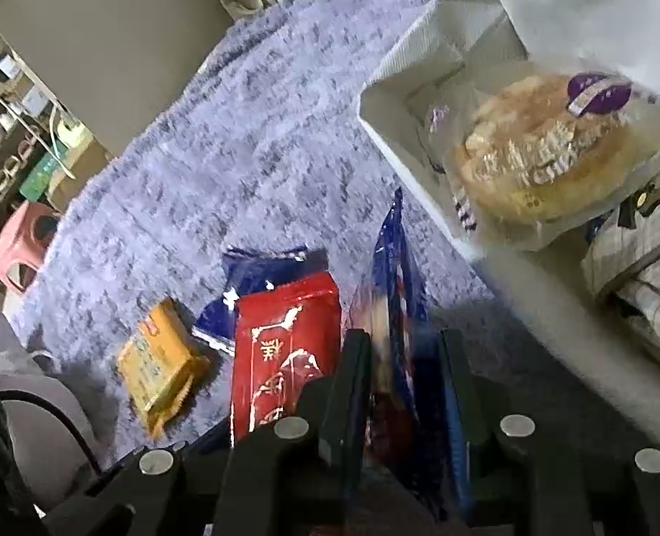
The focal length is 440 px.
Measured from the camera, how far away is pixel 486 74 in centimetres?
23.0

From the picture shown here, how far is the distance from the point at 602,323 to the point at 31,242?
1555 millimetres

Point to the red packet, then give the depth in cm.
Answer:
[282,350], 16.8 cm

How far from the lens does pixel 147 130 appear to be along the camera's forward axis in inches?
20.18

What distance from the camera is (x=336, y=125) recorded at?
0.352 metres

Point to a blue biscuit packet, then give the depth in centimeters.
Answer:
(397,299), 12.6 centimeters

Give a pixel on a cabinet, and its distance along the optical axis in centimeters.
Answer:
[77,4], 51.2 centimeters

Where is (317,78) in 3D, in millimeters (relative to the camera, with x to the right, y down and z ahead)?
(-17, -185, 408)

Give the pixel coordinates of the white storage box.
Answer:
(480, 263)

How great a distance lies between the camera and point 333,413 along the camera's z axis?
0.289 feet

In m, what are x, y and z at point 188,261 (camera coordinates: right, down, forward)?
(-0.125, -0.004, 0.377)

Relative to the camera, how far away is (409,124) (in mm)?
229

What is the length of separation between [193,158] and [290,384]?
35.7cm

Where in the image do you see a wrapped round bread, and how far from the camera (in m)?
(545, 155), 0.157 m

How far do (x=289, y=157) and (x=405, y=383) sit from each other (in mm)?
288

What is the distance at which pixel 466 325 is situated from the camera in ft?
0.723

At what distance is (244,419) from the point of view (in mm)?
160

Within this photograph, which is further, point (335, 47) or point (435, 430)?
point (335, 47)

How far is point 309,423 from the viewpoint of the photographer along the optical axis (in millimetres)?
86

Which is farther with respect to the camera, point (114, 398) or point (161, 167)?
point (161, 167)

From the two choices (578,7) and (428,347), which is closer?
(428,347)

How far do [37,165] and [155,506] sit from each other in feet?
8.409
